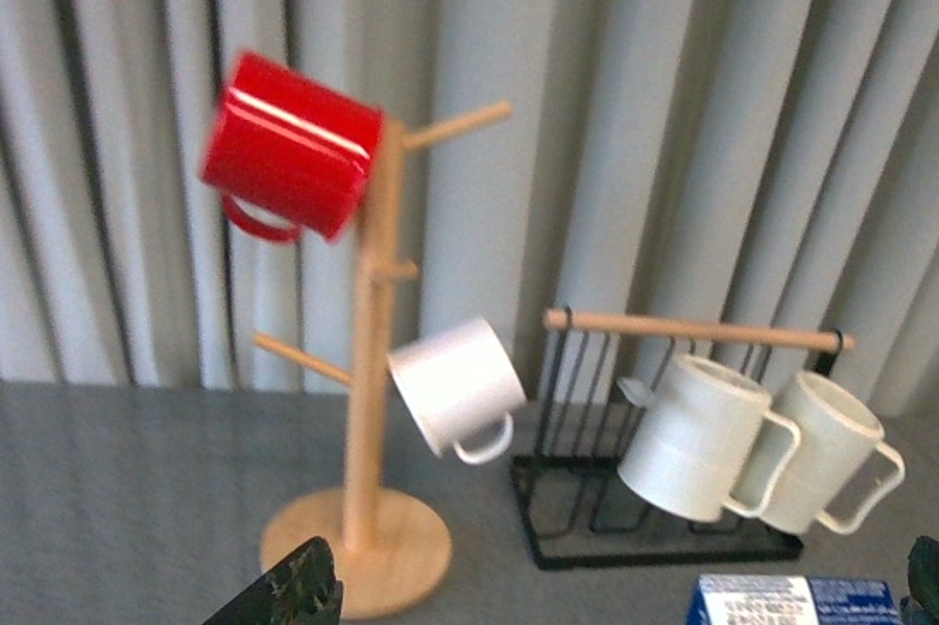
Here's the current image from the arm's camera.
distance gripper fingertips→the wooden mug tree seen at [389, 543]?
390mm
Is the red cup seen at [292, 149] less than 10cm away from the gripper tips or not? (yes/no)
No
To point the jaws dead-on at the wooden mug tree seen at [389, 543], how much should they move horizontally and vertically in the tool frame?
Left by 116mm / down by 246mm
